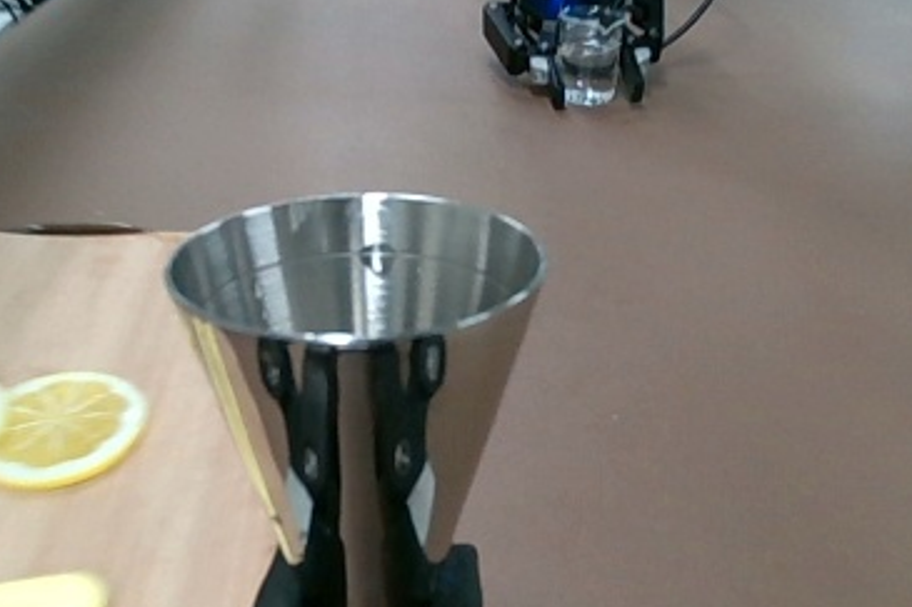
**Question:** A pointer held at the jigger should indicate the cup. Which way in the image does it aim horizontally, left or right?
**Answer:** Right

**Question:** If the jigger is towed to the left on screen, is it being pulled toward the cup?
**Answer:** No

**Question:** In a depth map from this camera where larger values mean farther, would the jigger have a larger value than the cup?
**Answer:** No

